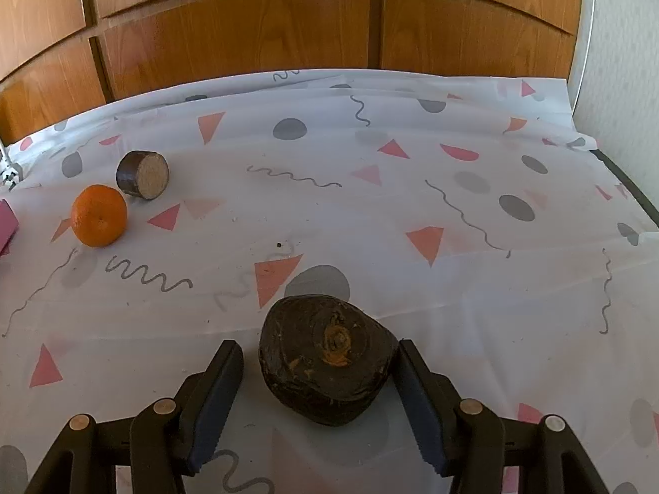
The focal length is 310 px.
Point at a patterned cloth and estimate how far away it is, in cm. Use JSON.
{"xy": [454, 206], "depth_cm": 18.8}
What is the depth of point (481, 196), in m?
0.196
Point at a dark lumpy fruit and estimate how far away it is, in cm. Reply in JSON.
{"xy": [324, 356], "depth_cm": 9.7}
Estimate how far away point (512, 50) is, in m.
0.318
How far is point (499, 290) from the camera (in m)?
0.140
